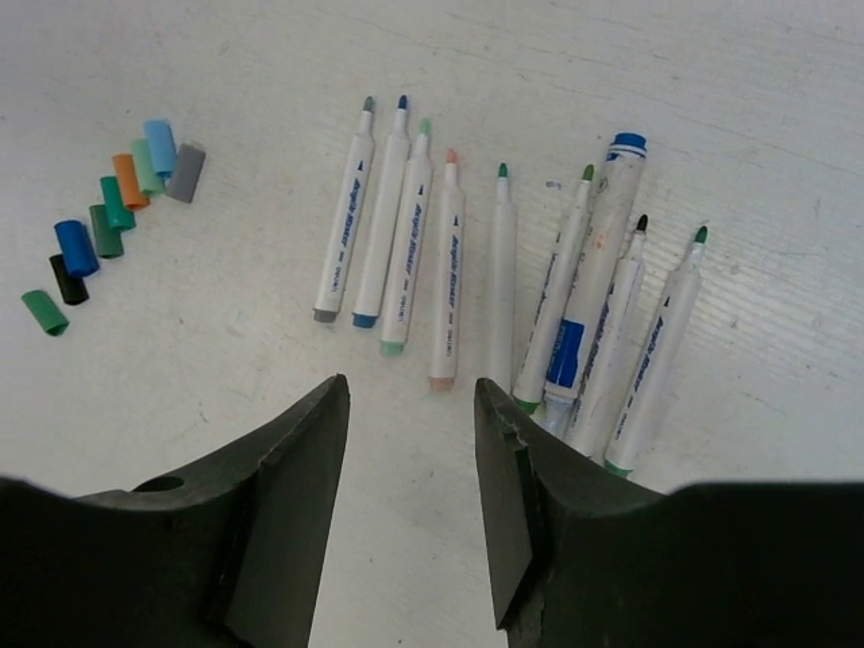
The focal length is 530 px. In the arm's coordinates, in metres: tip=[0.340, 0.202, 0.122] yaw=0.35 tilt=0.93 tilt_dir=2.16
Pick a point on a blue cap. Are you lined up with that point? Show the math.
Blue cap: pixel (361, 320)
Where the gripper would land if lowered straight down: (484, 368)
Offset right in the image ≈ -0.061 m
Offset up in the image ≈ 0.021 m
Image right, in the arm's axes = (cos(yaw), sin(yaw)) = (cos(0.35), sin(0.35)) = (0.939, 0.343)
Image up, in the arm's axes = (-sin(yaw), cos(yaw)) = (-0.343, 0.939)
Move = offset right * image right + offset up * image up = -0.061 * (0.939, 0.343) + 0.021 * (-0.343, 0.939) = (-0.064, -0.001) m
New position = tip + move = (0.340, 0.202) + (-0.064, -0.001) = (0.276, 0.201) m
Distance to move = sqrt((-0.064)^2 + (-0.001)^2) = 0.064 m
Lined up (within 0.02 m)? 0.064 >= 0.02, so no
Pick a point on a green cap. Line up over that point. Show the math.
Green cap: pixel (392, 350)
Where the gripper would land if lowered straight down: (484, 368)
Offset right in the image ≈ -0.046 m
Offset up in the image ≈ 0.007 m
Image right, in the arm's axes = (cos(yaw), sin(yaw)) = (cos(0.35), sin(0.35)) = (0.939, 0.343)
Image up, in the arm's axes = (-sin(yaw), cos(yaw)) = (-0.343, 0.939)
Move = offset right * image right + offset up * image up = -0.046 * (0.939, 0.343) + 0.007 * (-0.343, 0.939) = (-0.046, -0.009) m
New position = tip + move = (0.340, 0.202) + (-0.046, -0.009) = (0.294, 0.193) m
Distance to move = sqrt((-0.046)^2 + (-0.009)^2) = 0.047 m
Lined up already (within 0.02 m)? 0.047 >= 0.02, so no
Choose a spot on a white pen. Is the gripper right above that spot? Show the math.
White pen: pixel (331, 289)
Where the gripper would land if lowered straight down: (484, 368)
Offset right in the image ≈ -0.077 m
Offset up in the image ≈ 0.037 m
Image right, in the arm's axes = (cos(yaw), sin(yaw)) = (cos(0.35), sin(0.35)) = (0.939, 0.343)
Image up, in the arm's axes = (-sin(yaw), cos(yaw)) = (-0.343, 0.939)
Move = offset right * image right + offset up * image up = -0.077 * (0.939, 0.343) + 0.037 * (-0.343, 0.939) = (-0.085, 0.008) m
New position = tip + move = (0.340, 0.202) + (-0.085, 0.008) = (0.255, 0.210) m
Distance to move = sqrt((-0.085)^2 + 0.008^2) = 0.085 m
Lined up (within 0.02 m)? 0.085 >= 0.02, so no
